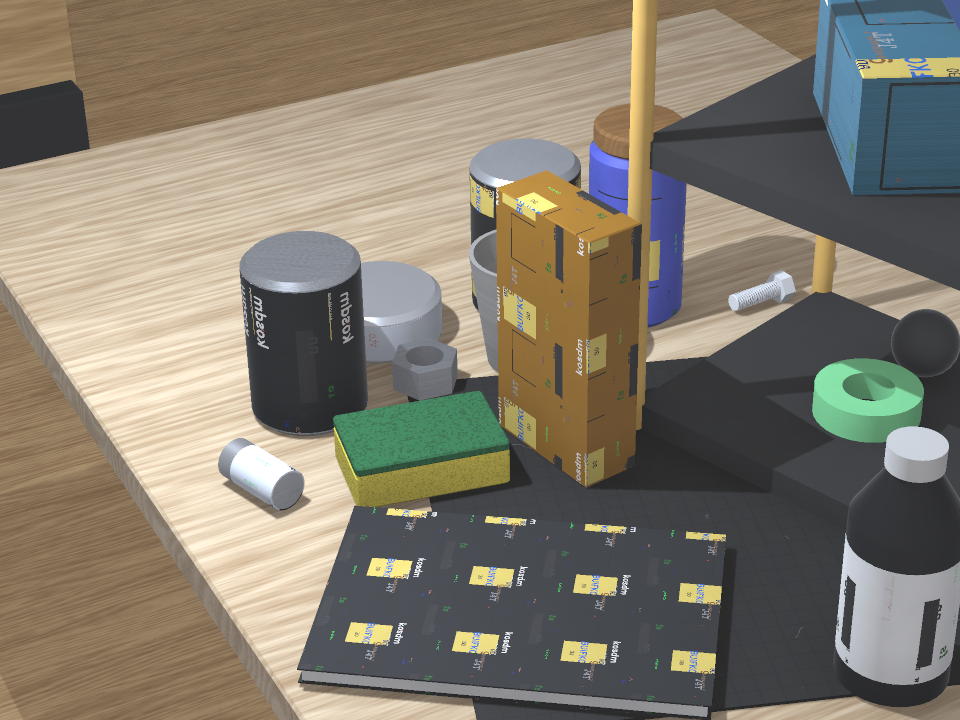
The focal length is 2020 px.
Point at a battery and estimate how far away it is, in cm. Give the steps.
Location: (261, 474)
Edges: (223, 449), (299, 498)
Size in the image = √((299 − 223)² + (498 − 449)²) = 90 px
Actual size ≈ 5.6 cm
Distance = focal length × actual size / size in the image = 2020 × 5.6 / 90 = 125.7 cm
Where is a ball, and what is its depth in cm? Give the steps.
Location: (925, 342)
Edges: (925, 309), (925, 376)
Size in the image = 376 − 309 = 67 px
Actual size ≈ 4.2 cm
Distance = focal length × actual size / size in the image = 2020 × 4.2 / 67 = 126.6 cm
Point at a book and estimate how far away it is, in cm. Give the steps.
Location: (521, 612)
Edges: (323, 593), (718, 627)
Size in the image = √((718 − 323)² + (627 − 593)²) = 396 px
Actual size ≈ 21.5 cm
Distance = focal length × actual size / size in the image = 2020 × 21.5 / 396 = 109.7 cm
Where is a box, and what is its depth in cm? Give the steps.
Location: (568, 325)
Edges: (569, 182), (569, 474)
Size in the image = 474 − 182 = 292 px
Actual size ≈ 17.7 cm
Distance = focal length × actual size / size in the image = 2020 × 17.7 / 292 = 122.4 cm
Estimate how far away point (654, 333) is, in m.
1.36
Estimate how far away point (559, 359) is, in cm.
118.4
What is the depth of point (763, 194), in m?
1.11
